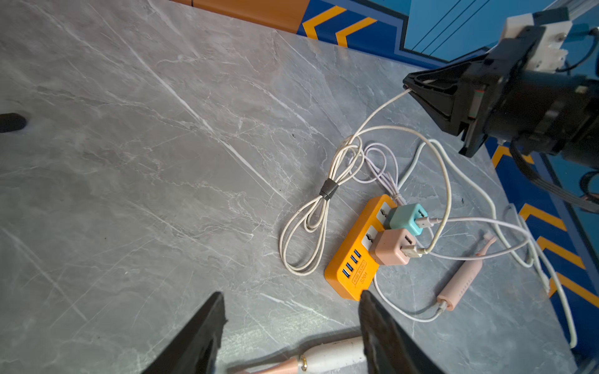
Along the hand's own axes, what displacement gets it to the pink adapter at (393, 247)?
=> 125 mm right, then 96 mm down, then 137 mm forward.
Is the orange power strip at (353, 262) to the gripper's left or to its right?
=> Right.
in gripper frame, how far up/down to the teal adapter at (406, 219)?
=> 82 mm down.
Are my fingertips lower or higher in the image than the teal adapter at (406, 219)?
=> Lower.
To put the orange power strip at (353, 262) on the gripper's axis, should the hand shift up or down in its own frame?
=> Down.
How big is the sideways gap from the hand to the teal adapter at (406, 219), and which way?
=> 156 mm right.
